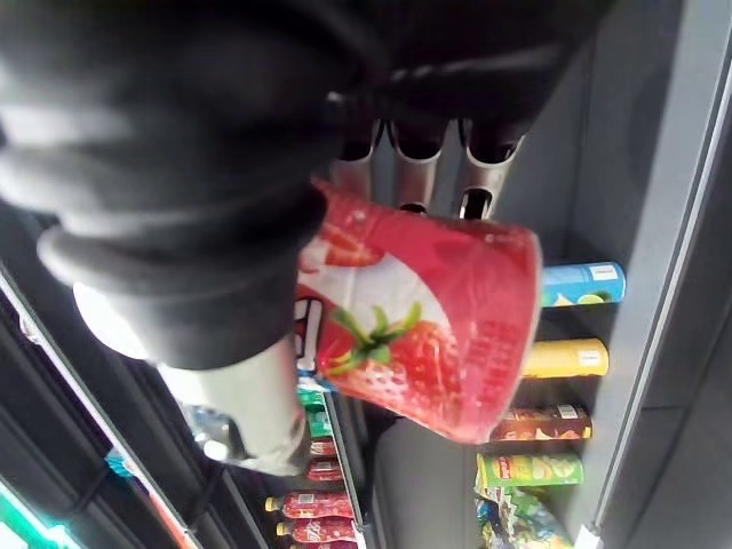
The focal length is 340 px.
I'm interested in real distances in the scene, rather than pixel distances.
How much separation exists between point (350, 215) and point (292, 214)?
39 millimetres

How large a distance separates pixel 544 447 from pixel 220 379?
0.808 metres

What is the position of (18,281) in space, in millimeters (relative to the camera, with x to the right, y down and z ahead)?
(-455, -8, 461)

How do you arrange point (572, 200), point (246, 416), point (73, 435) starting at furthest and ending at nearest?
1. point (73, 435)
2. point (572, 200)
3. point (246, 416)

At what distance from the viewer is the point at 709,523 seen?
727 millimetres

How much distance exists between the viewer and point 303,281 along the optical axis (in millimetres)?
95

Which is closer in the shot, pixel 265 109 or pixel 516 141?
pixel 265 109

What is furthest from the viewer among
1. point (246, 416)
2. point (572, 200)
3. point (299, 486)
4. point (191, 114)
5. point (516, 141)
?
point (299, 486)

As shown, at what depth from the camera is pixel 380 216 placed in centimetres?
9.8

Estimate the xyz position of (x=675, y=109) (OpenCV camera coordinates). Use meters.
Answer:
(0.363, -0.205, 0.389)

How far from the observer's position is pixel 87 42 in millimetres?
36

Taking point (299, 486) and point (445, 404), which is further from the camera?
point (299, 486)

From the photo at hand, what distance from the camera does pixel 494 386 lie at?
0.086m

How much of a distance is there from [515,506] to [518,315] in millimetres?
903

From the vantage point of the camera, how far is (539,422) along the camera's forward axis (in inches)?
25.69

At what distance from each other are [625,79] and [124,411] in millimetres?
950

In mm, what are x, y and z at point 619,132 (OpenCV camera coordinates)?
(370, -221, 487)

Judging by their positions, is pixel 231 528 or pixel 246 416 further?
pixel 231 528

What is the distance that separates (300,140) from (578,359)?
625mm

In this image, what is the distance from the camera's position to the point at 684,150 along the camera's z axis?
1.254 ft

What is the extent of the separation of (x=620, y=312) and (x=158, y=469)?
88.5 cm

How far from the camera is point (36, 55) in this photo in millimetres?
36

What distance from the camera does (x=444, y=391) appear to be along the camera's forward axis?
8.8cm
